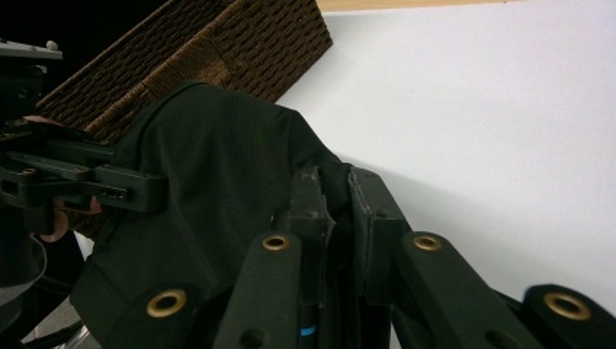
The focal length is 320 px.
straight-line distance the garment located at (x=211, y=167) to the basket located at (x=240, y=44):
8.8 inches
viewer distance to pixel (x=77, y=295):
7.2 inches
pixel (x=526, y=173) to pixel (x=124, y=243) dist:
10.3 inches
